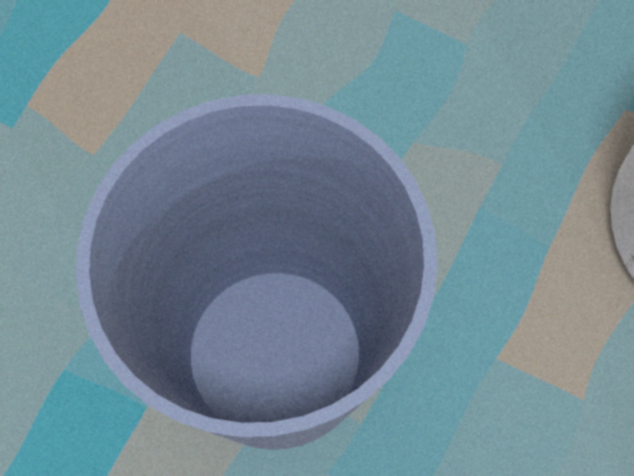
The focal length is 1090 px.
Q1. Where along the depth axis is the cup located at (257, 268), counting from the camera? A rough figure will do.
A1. 13 inches

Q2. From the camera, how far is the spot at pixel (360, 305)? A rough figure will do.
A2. 13 inches

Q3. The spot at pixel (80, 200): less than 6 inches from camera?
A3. no

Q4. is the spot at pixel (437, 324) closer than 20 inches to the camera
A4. yes

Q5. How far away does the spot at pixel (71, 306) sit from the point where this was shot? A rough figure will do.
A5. 14 inches

